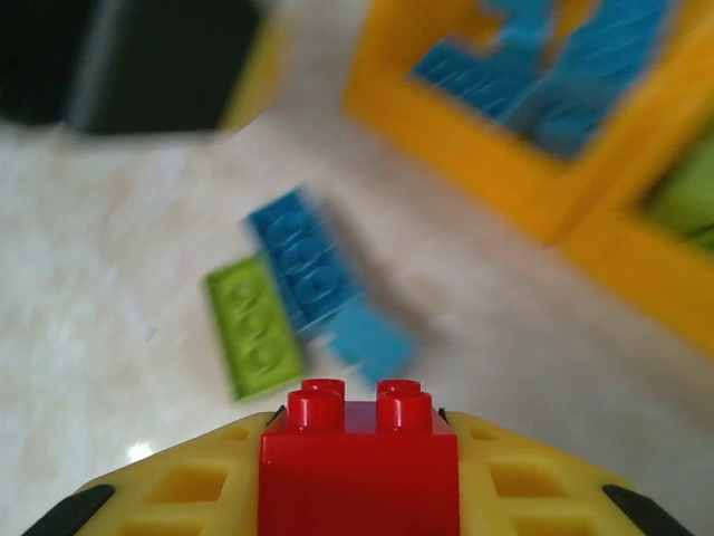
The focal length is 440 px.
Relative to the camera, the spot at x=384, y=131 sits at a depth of 0.21 m.
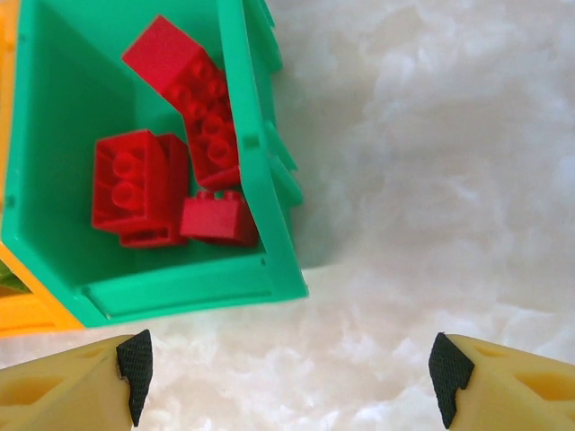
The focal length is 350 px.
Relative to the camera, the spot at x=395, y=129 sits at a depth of 0.20 m.
